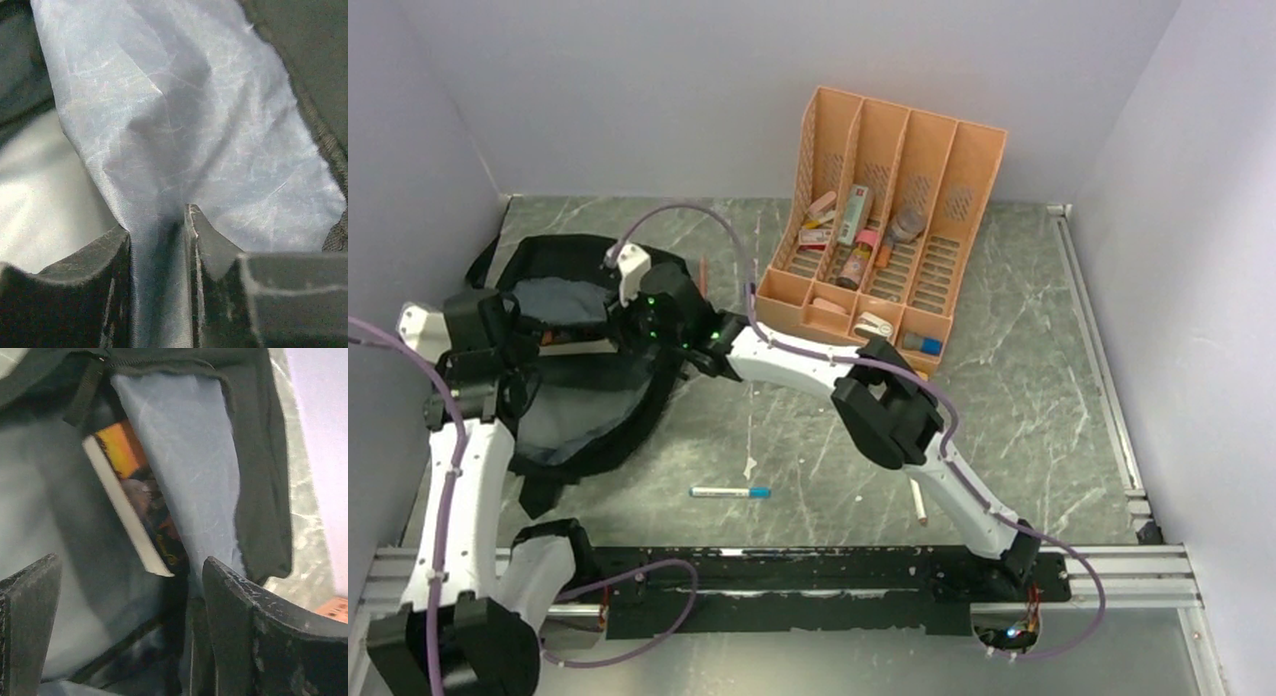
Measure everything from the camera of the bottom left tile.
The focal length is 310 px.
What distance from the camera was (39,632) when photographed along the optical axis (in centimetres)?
11.1

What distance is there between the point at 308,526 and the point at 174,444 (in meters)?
0.44

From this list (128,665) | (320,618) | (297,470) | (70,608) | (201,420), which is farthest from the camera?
(297,470)

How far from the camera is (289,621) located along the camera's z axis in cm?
7.5

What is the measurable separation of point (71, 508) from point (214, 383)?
16.5 cm

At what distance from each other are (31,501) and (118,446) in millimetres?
95

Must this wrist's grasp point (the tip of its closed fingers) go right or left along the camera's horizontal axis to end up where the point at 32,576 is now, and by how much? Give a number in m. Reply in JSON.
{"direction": "left", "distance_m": 0.030}

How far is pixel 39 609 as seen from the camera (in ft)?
0.36

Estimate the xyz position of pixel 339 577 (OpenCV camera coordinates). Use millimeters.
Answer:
(331, 112, 658)

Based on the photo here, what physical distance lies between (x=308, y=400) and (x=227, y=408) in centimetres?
32.3

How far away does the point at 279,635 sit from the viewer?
6.8 centimetres

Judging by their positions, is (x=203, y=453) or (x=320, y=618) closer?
(x=320, y=618)

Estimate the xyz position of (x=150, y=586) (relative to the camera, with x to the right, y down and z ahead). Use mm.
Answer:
(-28, 73, 357)

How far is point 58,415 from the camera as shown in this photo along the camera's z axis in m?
0.27

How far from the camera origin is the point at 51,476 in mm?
270

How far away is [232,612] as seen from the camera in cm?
10.2

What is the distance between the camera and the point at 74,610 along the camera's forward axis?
0.965ft

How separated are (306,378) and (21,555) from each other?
49.8 centimetres

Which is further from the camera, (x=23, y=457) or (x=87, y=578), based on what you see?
(x=87, y=578)

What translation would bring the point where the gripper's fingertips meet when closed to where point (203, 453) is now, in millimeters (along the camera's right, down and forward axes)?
(42, -72, 99)

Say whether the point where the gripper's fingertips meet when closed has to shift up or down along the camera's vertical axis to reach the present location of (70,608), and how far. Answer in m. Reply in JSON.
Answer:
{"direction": "down", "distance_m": 0.065}

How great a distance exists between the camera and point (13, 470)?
24.7 centimetres

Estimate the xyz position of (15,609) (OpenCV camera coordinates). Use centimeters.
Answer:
(-4.8, 2.7, 9.0)

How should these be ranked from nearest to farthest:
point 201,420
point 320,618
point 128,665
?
point 320,618 → point 201,420 → point 128,665

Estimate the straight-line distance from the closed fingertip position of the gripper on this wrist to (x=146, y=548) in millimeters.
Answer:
114

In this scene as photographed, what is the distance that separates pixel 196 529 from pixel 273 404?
0.653 ft

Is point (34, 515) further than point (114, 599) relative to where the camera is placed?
No
